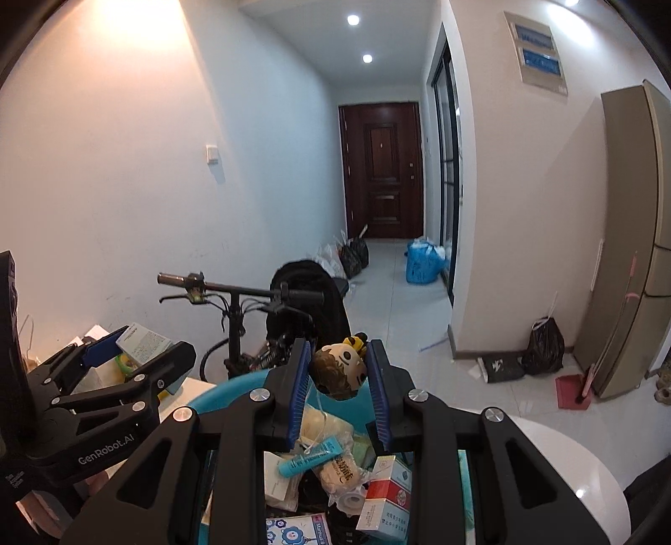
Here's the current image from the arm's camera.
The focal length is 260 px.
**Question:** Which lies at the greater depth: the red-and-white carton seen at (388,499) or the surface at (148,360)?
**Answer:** the red-and-white carton seen at (388,499)

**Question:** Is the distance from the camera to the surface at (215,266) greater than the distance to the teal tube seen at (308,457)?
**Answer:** yes

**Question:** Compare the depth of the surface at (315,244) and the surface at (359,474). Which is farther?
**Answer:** the surface at (315,244)

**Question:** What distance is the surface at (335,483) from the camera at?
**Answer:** 18.8 centimeters

